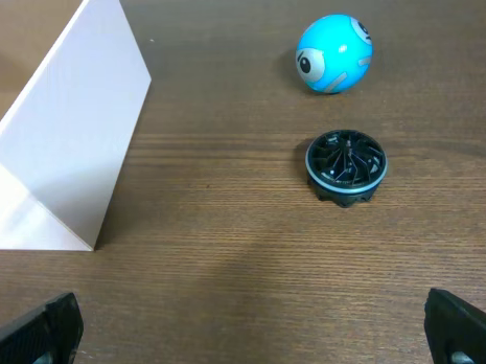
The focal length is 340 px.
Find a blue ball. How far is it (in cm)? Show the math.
Position in the image: (333, 53)
Endpoints: (308, 27), (359, 79)
Apparent span = √((359 − 308)² + (79 − 27)²) = 73 px
Physical span ≈ 5.7 cm
Distance = focal length × physical span ÷ apparent span = 340 × 5.7 ÷ 73 = 26.5 cm
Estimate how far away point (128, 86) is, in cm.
28.9
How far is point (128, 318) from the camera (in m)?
0.206
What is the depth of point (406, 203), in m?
0.226
